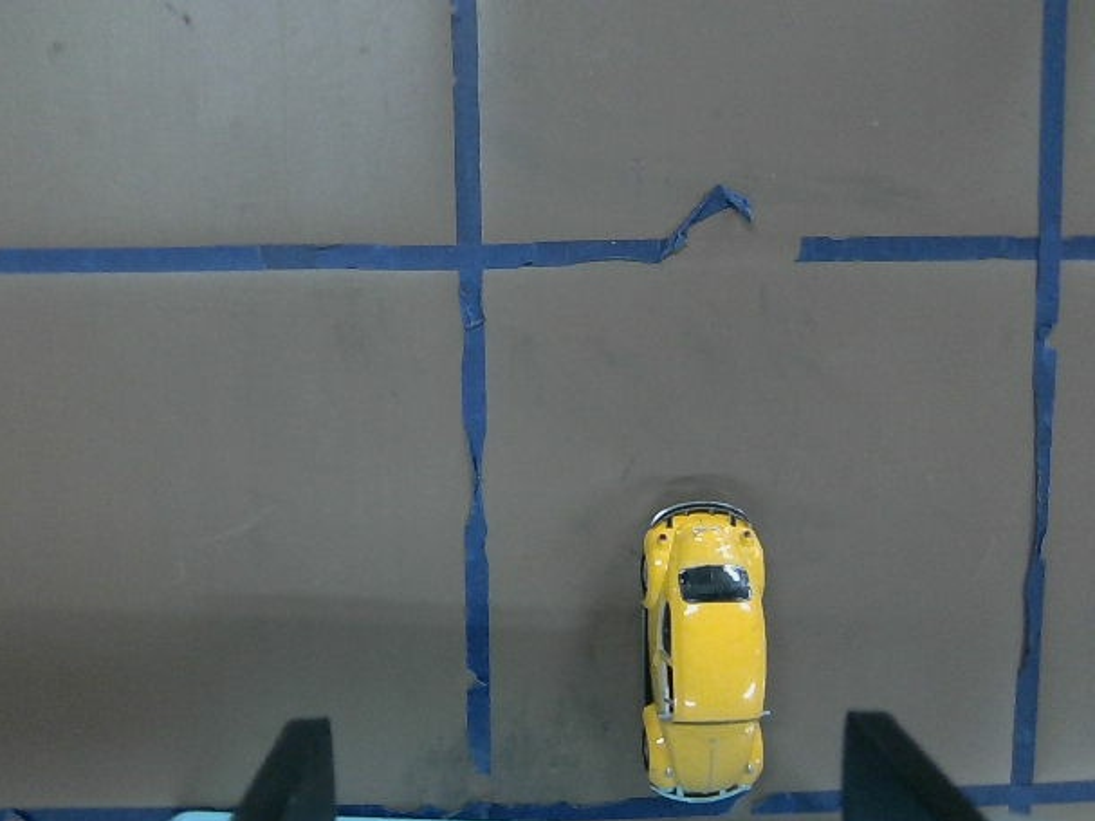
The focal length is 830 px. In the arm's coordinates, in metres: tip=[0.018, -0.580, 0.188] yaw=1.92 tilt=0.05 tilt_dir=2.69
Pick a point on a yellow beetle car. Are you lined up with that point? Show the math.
Yellow beetle car: pixel (704, 572)
Going straight down, the gripper lands at: (536, 544)
Offset right in the image: about 0.063 m
Offset up in the image: about -0.005 m
Image right, in the arm's axes = (cos(yaw), sin(yaw)) = (cos(1.92), sin(1.92)) = (-0.342, 0.940)
Image up, in the arm's axes = (-sin(yaw), cos(yaw)) = (-0.940, -0.342)
Move = offset right * image right + offset up * image up = 0.063 * (-0.342, 0.940) + (-0.005) * (-0.940, -0.342) = (-0.017, 0.061) m
Goal = tip + move = (0.018, -0.580) + (-0.017, 0.061) = (0.001, -0.519) m
Distance to move = sqrt((-0.017)^2 + 0.061^2) = 0.063 m
Lined up (within 0.02 m)? 0.063 >= 0.02, so no
